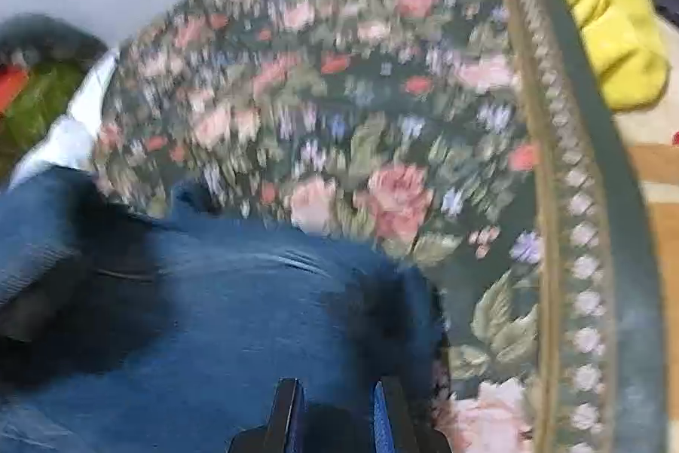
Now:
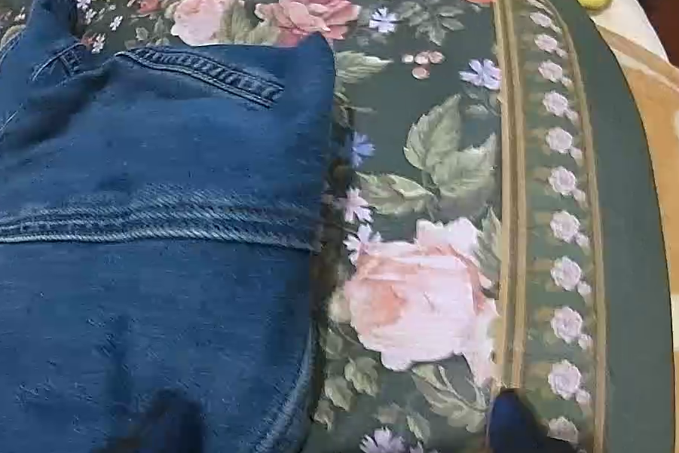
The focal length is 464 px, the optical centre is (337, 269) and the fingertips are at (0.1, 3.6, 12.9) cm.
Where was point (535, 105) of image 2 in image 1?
[567, 272]
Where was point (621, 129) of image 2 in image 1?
[638, 285]
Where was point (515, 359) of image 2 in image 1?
out of view
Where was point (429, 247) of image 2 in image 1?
[487, 403]
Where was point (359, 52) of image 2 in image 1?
[436, 235]
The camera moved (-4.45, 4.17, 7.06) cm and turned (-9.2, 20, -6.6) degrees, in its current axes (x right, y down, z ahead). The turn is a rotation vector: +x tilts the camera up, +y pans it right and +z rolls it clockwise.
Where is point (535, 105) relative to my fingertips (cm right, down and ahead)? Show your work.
Match in image 1: (567, 272)
Lens distortion: significant, but it mostly cancels in the depth
With the camera's turn undone = (567, 272) rotated by (9.2, -20, 6.6) degrees = (392, 215)
Disparity in x = 392 - 535 = -143 px
Pixels from centre = 392 - 337 = 55 px
Depth = (focal length * move right - pixels from centre * move ahead) / disparity = (464 * (-4.45) - 55 * 7.06) / (-143) = (-2064.8 - 388.3) / (-143) = -2453.1 / (-143) = 17.2 cm
Right of the camera ~ 8.2 cm
Down from the camera ~ -6.8 cm
Offset = (right, down, depth) - fingertips = (8.2, -6.8, 17.2) - (0.1, 3.6, 12.9) = (8.1, -10.4, 4.3) cm
Would closing now pinch that exact spot? no
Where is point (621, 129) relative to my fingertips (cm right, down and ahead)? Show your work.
Match in image 1: (638, 285)
Lens distortion: significant, but it mostly cancels in the depth
With the camera's turn undone = (638, 285) rotated by (9.2, -20, 6.6) degrees = (445, 234)
Disparity in x = 445 - 621 = -176 px
Pixels from centre = 445 - 337 = 108 px
Depth = (focal length * move right - pixels from centre * move ahead) / disparity = (464 * (-4.45) - 108 * 7.06) / (-176) = (-2064.8 - 762.48) / (-176) = -2827.28 / (-176) = 16.1 cm
Right of the camera ~ 11.9 cm
Down from the camera ~ -5.8 cm
Offset = (right, down, depth) - fingertips = (11.9, -5.8, 16.1) - (0.1, 3.6, 12.9) = (11.8, -9.4, 3.2) cm
Would closing now pinch that exact spot? no
